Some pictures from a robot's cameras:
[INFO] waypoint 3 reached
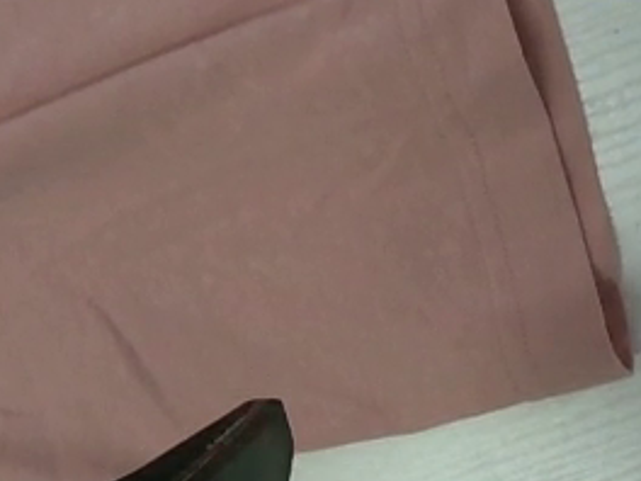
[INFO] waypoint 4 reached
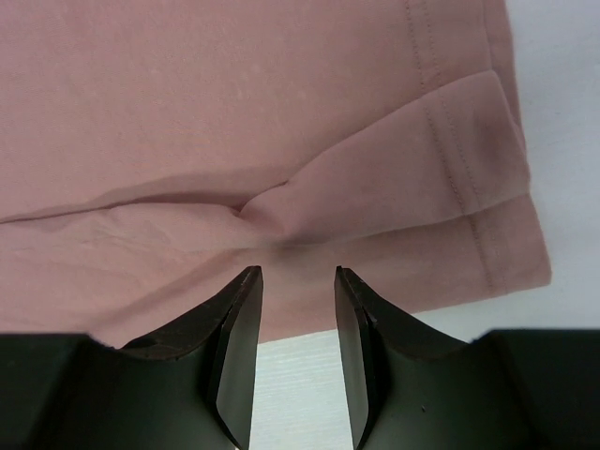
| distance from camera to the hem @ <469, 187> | 15.5 cm |
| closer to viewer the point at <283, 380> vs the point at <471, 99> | The point at <471, 99> |
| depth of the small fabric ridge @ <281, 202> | 16.9 cm |
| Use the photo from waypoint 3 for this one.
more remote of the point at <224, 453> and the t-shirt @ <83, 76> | The t-shirt @ <83, 76> |
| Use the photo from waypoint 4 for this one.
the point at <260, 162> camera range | 17.0 cm |
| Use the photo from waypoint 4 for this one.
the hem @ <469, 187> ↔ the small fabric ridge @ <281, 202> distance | 8.1 cm |
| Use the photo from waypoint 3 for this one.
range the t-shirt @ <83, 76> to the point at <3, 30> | 2.7 cm |
